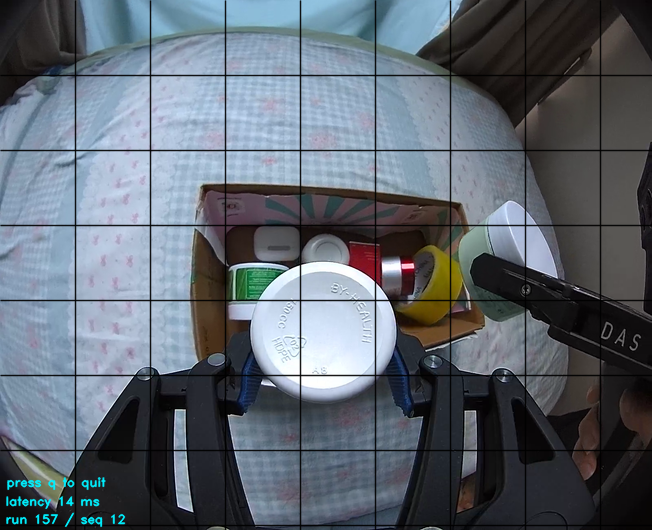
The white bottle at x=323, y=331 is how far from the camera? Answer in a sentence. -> The camera is 7.2 centimeters from the white bottle at x=323, y=331.
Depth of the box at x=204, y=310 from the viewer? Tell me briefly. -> About 20.2 centimeters from the camera.
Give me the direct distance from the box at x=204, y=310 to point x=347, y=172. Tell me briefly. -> Somewhere around 27.9 centimeters.
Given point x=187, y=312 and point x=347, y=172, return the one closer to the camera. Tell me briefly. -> Going with point x=187, y=312.
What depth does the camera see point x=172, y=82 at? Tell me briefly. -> About 33.6 centimeters.
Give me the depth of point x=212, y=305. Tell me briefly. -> 22.5 centimeters, roughly.
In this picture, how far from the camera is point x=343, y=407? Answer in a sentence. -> It's about 27.9 centimeters away.
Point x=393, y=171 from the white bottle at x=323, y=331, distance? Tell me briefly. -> approx 37.3 centimeters
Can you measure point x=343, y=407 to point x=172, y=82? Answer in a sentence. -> I get 62.2 centimeters.
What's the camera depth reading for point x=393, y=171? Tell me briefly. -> Roughly 39.3 centimeters from the viewpoint.
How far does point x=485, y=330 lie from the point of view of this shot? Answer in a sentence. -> Its depth is about 36.5 centimeters.
